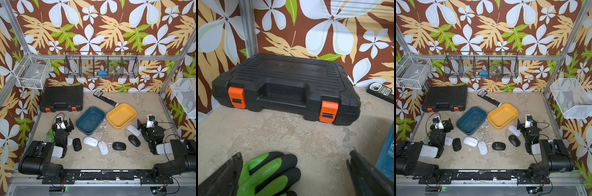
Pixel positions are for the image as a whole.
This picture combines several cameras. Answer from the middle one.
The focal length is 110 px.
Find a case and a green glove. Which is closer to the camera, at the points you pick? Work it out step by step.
Case: at (286, 85), depth: about 28.0 cm
Green glove: at (267, 171), depth: about 16.8 cm
Compare the depths: 16.8 < 28.0
Closer to the camera: green glove
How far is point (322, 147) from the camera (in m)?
0.230
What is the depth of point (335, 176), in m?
0.189
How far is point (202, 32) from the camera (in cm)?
28.7
